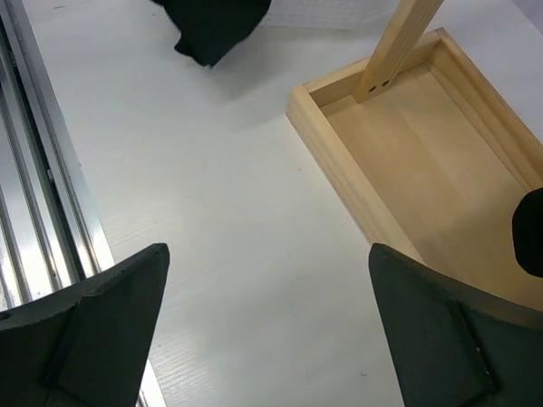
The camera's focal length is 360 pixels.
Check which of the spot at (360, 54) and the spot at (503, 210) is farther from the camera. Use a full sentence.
Looking at the spot at (360, 54) and the spot at (503, 210), the one further back is the spot at (360, 54).
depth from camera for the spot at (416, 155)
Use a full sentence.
As far as I can tell, the spot at (416, 155) is 17.7 in from the camera.
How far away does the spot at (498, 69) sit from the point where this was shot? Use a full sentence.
Relative to the camera, the spot at (498, 69) sits at a depth of 20.4 in.
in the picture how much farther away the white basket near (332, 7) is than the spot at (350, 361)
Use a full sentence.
From the camera, the white basket near (332, 7) is more distant than the spot at (350, 361) by 2.5 in.
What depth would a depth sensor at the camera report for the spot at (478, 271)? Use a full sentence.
Along the camera's viewing axis, the spot at (478, 271) is 15.9 in out.
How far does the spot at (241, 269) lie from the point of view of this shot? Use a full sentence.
The photo places the spot at (241, 269) at a depth of 15.1 in.
